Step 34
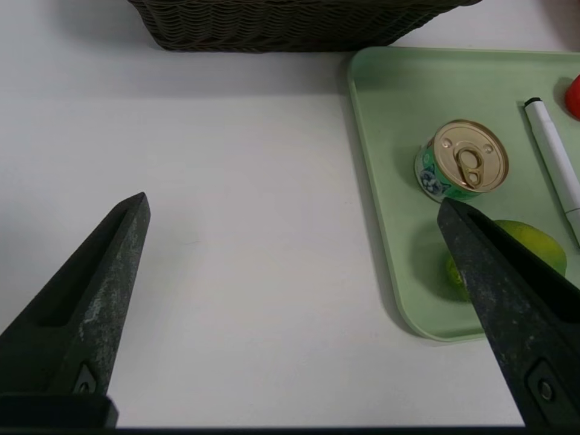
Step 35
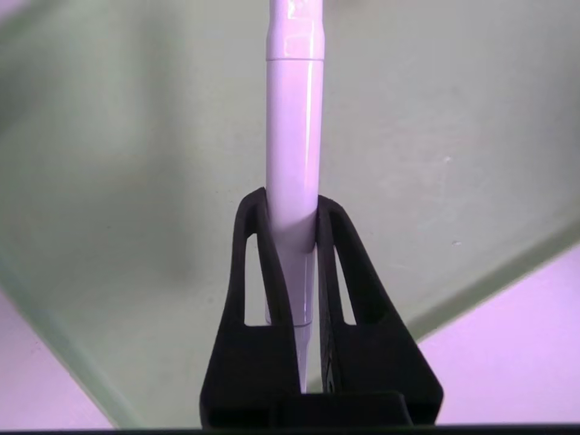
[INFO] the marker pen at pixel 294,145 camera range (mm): 117
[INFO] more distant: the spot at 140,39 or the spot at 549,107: spot at 549,107
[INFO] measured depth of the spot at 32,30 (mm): 191
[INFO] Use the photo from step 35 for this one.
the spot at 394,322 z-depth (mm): 86
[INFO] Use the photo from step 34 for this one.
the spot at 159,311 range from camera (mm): 261
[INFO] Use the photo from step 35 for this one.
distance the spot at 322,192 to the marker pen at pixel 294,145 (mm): 109
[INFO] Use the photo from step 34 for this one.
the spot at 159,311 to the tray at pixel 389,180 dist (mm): 213
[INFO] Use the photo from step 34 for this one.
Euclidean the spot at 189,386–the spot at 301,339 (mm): 82
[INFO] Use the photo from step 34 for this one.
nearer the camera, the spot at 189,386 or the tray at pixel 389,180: spot at 189,386
